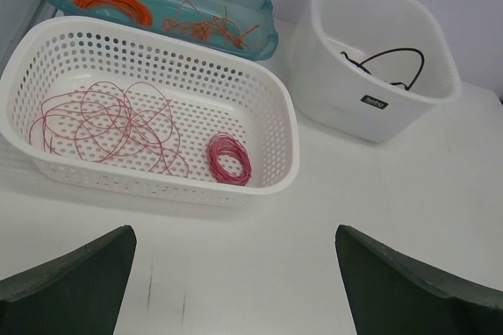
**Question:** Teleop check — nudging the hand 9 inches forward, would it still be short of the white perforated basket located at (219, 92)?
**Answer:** Yes

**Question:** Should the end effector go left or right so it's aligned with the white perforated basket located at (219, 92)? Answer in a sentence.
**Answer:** Relative to my fingers, the white perforated basket located at (219, 92) is on my left.

